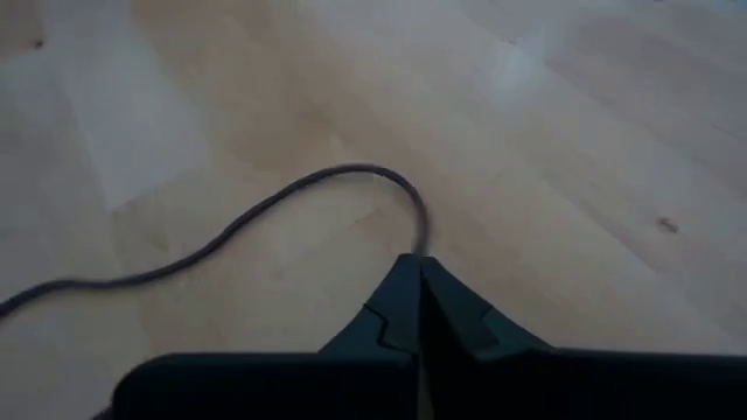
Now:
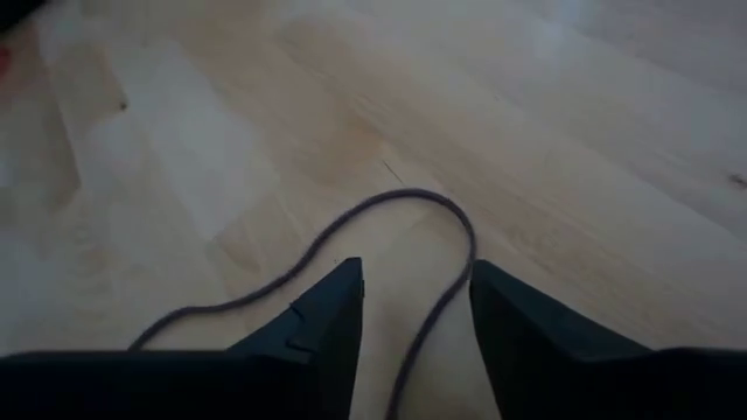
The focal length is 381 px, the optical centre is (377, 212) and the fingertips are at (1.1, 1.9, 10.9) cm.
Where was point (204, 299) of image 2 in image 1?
[91, 272]
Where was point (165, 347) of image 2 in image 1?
[27, 323]
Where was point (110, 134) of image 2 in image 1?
[16, 73]
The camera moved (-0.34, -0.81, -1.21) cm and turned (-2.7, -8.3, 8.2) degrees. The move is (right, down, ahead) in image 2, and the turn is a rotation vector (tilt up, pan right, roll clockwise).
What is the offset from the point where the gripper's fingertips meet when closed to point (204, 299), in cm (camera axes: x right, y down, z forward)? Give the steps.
Match in image 1: (91, 272)
Lens distortion: small, but the point shifts too little to triangulate reliably
Depth by eye ≈ 14.5 cm
Right of the camera = (x - centre x) × depth / focal length = (204 - 377) × 14.5 / 381 = -6.6 cm
Down from the camera = (y - centre y) × depth / focal length = (299 - 212) × 14.5 / 381 = 3.3 cm
From the fingertips = (right, down, depth) - fingertips = (-6.6, 3.3, 14.5) - (1.1, 1.9, 10.9) = (-7.7, 1.4, 3.6) cm
Between the fingers? no
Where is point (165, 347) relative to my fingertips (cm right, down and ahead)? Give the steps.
Match in image 1: (27, 323)
Lens distortion: small
Corrected for the turn = (27, 323) rotated by (2.7, 8.3, -8.2) degrees = (136, 332)
Disparity in x = 136 - 165 = -29 px
Pixels from centre = 136 - 377 = -241 px
Depth = (focal length × move right - pixels from centre × move ahead) / disparity = (381 × (-0.34) - (-241) × (-1.21)) / (-29) = (-129.54 - 291.61) / (-29) = -421.15 / (-29) = 14.5 cm
Right of the camera = (x - centre x) × depth / focal length = (165 - 377) × 14.5 / 381 = -8.1 cm
Down from the camera = (y - centre y) × depth / focal length = (347 - 212) × 14.5 / 381 = 5.1 cm
From the fingertips = (right, down, depth) - fingertips = (-8.1, 5.1, 14.5) - (1.1, 1.9, 10.9) = (-9.2, 3.2, 3.6) cm
Between the fingers? no
